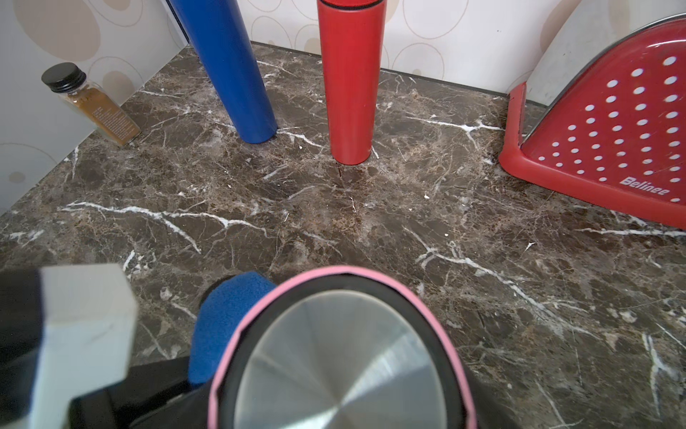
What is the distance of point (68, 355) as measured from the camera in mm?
65

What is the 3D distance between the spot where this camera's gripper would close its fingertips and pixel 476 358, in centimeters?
22.7

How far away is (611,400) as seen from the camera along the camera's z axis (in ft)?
0.760

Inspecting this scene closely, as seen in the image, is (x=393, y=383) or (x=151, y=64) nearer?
(x=393, y=383)

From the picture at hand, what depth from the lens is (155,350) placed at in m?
0.261

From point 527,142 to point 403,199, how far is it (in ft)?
0.558

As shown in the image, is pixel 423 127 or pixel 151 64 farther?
pixel 151 64

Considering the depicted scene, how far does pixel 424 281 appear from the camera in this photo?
0.287 meters

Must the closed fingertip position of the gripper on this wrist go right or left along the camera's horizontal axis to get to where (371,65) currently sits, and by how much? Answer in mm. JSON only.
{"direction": "right", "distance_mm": 29}

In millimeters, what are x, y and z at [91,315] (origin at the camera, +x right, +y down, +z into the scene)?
(-72, 27, 69)

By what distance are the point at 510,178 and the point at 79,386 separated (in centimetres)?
43.8

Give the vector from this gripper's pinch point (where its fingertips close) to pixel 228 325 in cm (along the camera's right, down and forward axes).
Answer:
(-6.5, 0.9, 4.0)

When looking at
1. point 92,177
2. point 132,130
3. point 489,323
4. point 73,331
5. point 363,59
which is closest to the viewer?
point 73,331

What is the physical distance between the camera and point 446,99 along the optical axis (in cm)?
42.9

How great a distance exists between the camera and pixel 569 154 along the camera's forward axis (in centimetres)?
28.7

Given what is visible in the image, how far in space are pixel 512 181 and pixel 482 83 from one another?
0.752 feet

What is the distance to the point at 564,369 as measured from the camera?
0.800 ft

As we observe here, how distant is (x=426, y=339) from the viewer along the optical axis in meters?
0.071

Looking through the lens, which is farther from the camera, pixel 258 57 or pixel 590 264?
pixel 258 57

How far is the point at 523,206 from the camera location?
1.081ft

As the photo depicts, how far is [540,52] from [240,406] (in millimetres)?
579

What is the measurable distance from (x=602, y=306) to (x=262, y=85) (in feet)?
1.605

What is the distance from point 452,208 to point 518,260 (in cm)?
9.6

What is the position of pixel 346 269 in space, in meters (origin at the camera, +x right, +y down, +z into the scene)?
(0.001, 0.017, 0.080)

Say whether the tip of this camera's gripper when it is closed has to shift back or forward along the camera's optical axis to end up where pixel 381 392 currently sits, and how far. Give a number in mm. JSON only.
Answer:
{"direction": "back", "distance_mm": 28}

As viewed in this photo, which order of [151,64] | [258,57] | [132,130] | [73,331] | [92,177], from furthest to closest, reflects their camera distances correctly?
[151,64] > [258,57] > [132,130] > [92,177] > [73,331]

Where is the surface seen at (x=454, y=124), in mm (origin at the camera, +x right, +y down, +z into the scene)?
(188, -138, 401)
